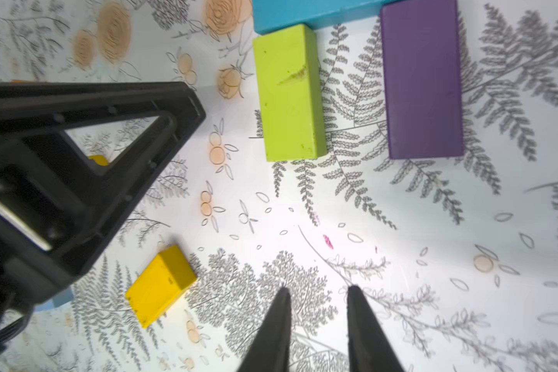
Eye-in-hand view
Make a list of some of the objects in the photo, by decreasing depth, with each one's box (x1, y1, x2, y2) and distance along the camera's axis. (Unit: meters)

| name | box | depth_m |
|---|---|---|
| yellow block | [125, 245, 197, 328] | 0.175 |
| lime green block | [253, 24, 327, 161] | 0.122 |

